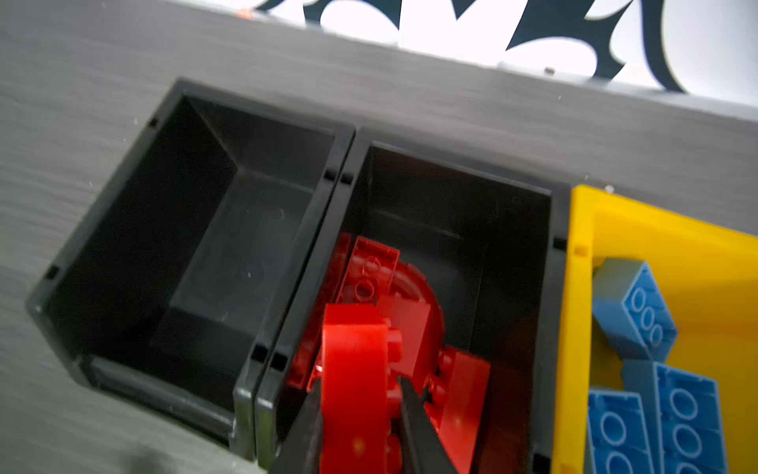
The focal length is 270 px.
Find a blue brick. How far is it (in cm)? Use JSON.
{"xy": [630, 310], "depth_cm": 15.2}
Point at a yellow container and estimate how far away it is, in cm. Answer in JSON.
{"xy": [622, 234], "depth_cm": 14.3}
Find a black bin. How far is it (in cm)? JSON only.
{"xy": [182, 257], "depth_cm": 20.1}
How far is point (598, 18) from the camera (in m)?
0.257
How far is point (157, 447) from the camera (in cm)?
17.4
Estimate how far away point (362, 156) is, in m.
0.146
